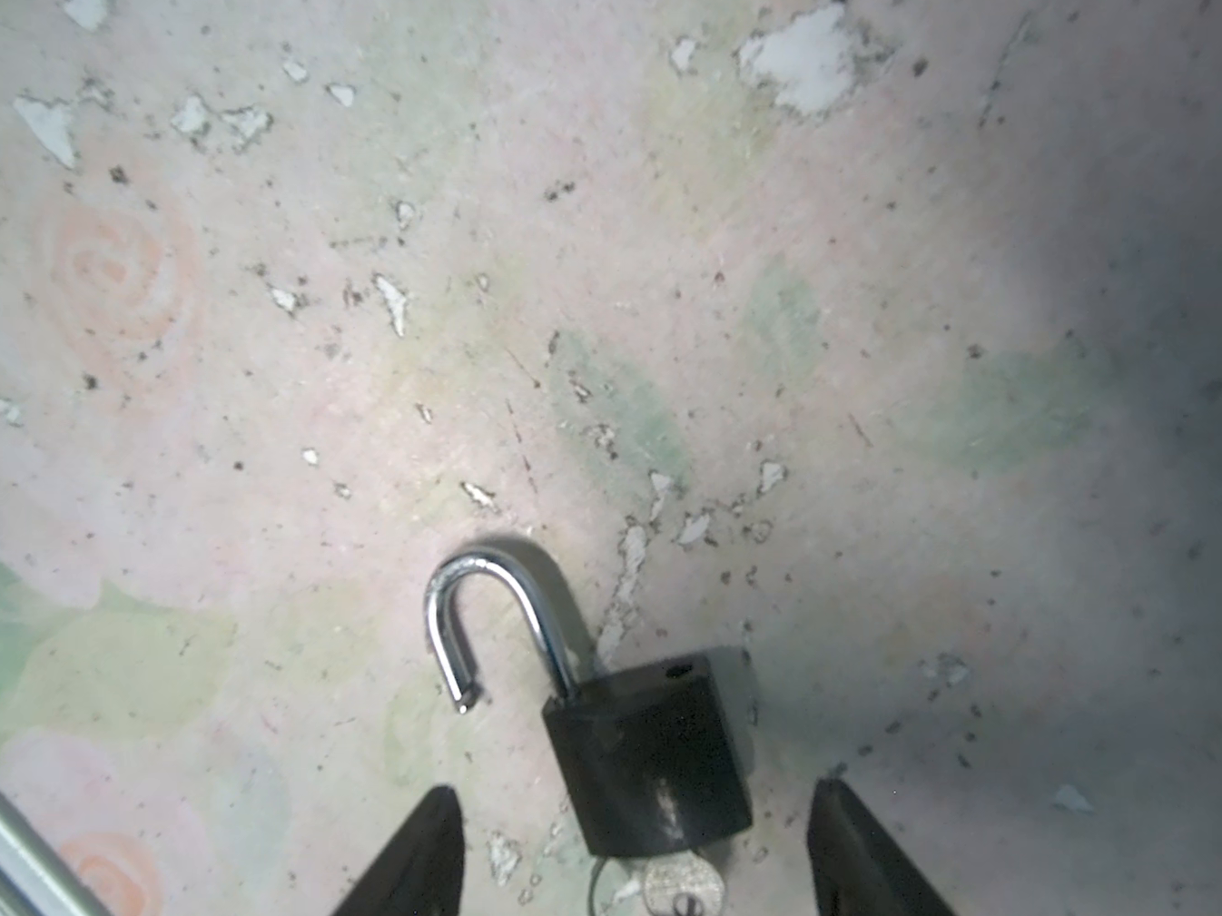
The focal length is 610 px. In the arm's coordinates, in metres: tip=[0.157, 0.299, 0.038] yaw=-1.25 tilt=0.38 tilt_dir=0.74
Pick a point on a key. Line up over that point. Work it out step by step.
Key: pixel (679, 891)
Going straight down, the gripper lands at: (633, 766)
Gap right in the image ~ 0.007 m
Gap up in the image ~ -0.033 m
Image right, in the arm's axes = (cos(yaw), sin(yaw)) = (cos(-1.25), sin(-1.25)) = (0.315, -0.949)
Image up, in the arm's axes = (-sin(yaw), cos(yaw)) = (0.949, 0.315)
Move = gap right * image right + gap up * image up = 0.007 * (0.315, -0.949) + (-0.033) * (0.949, 0.315) = (-0.029, -0.017) m
New position = tip + move = (0.157, 0.299) + (-0.029, -0.017) = (0.128, 0.282) m
Length of the move = sqrt((-0.029)**2 + (-0.017)**2) = 0.034 m
Lined up before moving (within 0.02 m)? 0.034 >= 0.02, so no
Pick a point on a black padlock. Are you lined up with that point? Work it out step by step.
Black padlock: pixel (647, 759)
Going straight down, the gripper lands at: (633, 766)
Gap right in the image ~ 0.002 m
Gap up in the image ~ 0.002 m
Image right, in the arm's axes = (cos(yaw), sin(yaw)) = (cos(-1.25), sin(-1.25)) = (0.315, -0.949)
Image up, in the arm's axes = (-sin(yaw), cos(yaw)) = (0.949, 0.315)
Move = gap right * image right + gap up * image up = 0.002 * (0.315, -0.949) + 0.002 * (0.949, 0.315) = (0.003, -0.001) m
New position = tip + move = (0.157, 0.299) + (0.003, -0.001) = (0.160, 0.298) m
Length of the move = sqrt(0.003**2 + (-0.001)**2) = 0.003 m
Lined up (within 0.02 m)? 0.003 < 0.02, so yes
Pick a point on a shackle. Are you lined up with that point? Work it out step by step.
Shackle: pixel (491, 623)
Going straight down, the gripper lands at: (633, 766)
Gap right in the image ~ -0.031 m
Gap up in the image ~ 0.019 m
Image right, in the arm's axes = (cos(yaw), sin(yaw)) = (cos(-1.25), sin(-1.25)) = (0.315, -0.949)
Image up, in the arm's axes = (-sin(yaw), cos(yaw)) = (0.949, 0.315)
Move = gap right * image right + gap up * image up = -0.031 * (0.315, -0.949) + 0.019 * (0.949, 0.315) = (0.008, 0.035) m
New position = tip + move = (0.157, 0.299) + (0.008, 0.035) = (0.165, 0.334) m
Length of the move = sqrt(0.008**2 + 0.035**2) = 0.036 m
Lined up (within 0.02 m)? 0.036 >= 0.02, so no
